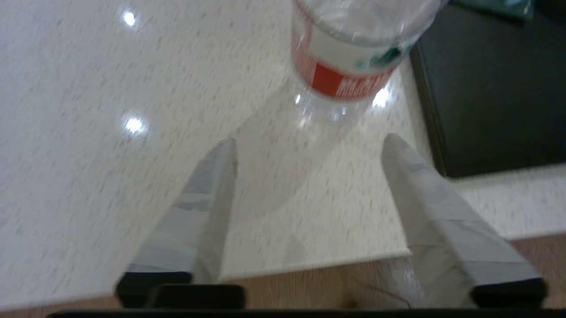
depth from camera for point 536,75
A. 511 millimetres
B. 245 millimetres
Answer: B
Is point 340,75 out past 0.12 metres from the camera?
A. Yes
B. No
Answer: A
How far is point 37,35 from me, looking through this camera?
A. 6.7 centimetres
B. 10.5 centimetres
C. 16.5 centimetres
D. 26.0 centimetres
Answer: D
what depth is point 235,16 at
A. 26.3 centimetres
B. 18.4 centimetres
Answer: A
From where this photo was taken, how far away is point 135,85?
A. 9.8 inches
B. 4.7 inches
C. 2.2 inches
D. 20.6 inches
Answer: A
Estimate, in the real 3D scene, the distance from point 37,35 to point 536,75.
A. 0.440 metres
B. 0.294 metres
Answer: A
